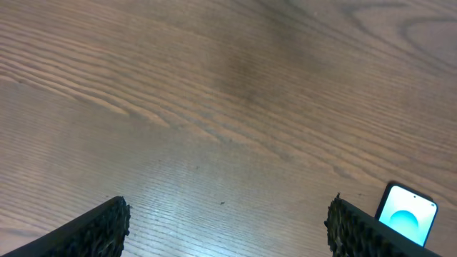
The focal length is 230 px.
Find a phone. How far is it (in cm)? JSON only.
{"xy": [407, 211], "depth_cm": 32.3}
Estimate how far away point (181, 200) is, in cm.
31.6
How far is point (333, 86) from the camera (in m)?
0.340
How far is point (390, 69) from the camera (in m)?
0.347
